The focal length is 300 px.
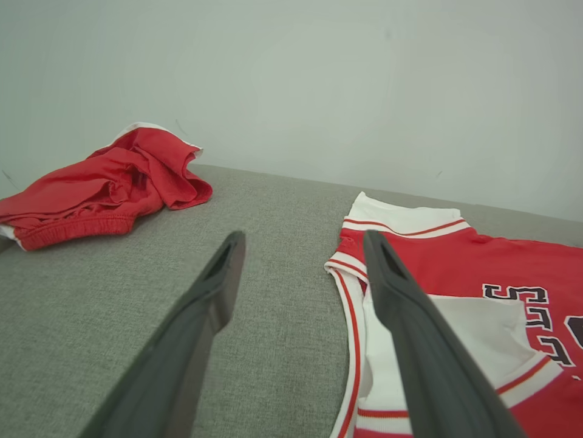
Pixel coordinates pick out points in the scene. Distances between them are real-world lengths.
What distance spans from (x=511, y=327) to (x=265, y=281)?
18.6cm

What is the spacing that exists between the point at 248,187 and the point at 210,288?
13.42 inches

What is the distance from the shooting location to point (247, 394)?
0.184 meters

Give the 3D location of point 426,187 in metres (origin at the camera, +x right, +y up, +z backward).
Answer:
(0.297, 0.071, -0.644)

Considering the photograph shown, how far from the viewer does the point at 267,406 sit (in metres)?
0.180

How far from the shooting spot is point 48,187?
328 mm

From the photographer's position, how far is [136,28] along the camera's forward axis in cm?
54.4

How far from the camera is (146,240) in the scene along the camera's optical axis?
0.946 feet

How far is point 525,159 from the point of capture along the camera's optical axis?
1.967ft

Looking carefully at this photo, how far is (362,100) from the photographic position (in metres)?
0.572

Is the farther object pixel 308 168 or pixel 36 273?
pixel 308 168

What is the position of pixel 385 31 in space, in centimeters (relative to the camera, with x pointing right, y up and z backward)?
(17.1, 34.0, -51.7)

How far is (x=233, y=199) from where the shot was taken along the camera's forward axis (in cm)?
37.6

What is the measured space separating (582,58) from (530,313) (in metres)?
0.574

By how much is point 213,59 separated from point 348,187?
0.364 m

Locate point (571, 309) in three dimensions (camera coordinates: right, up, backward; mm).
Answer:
(257, -84, -258)

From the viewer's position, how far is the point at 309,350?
0.210 meters

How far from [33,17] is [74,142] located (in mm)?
246

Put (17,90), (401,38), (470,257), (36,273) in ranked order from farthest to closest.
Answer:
(17,90) > (401,38) > (470,257) > (36,273)

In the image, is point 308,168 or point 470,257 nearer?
point 470,257

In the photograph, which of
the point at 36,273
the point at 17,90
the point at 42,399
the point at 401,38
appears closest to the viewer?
the point at 42,399

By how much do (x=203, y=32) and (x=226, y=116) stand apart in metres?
0.156
